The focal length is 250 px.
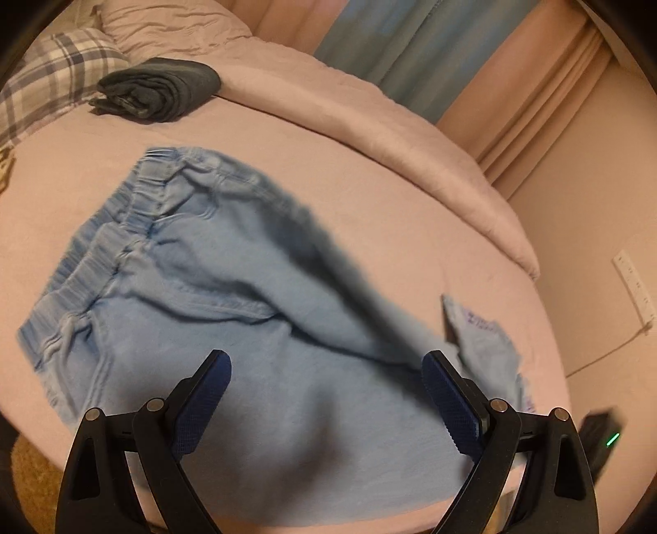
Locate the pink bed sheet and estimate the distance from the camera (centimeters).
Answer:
(349, 177), 43.8 centimeters

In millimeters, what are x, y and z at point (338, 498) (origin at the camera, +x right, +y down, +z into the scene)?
(9, 162, 137)

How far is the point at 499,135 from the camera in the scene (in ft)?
3.375

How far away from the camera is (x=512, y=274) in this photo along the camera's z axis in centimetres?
61.6

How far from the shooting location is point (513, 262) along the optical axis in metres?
0.699

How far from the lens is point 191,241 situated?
0.175 meters

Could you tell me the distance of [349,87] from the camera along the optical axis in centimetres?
77.0

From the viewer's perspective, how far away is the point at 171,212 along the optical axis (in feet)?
0.595

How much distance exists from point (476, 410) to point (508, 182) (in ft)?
5.618

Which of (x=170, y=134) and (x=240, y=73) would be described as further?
(x=240, y=73)

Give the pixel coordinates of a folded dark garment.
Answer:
(160, 88)

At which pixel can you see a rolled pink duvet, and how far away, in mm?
[370,123], 510 mm

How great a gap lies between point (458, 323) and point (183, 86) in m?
0.569

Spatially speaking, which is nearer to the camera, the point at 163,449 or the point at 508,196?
the point at 163,449

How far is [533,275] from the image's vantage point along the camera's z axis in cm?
73.3

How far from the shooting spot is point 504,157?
1103 millimetres

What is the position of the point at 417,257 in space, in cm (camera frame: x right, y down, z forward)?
(14.4, -3.6, 38.5)

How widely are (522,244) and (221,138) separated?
912mm

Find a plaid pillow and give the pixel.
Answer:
[53, 78]

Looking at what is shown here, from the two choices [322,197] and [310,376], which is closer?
[310,376]

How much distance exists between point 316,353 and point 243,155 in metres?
0.304
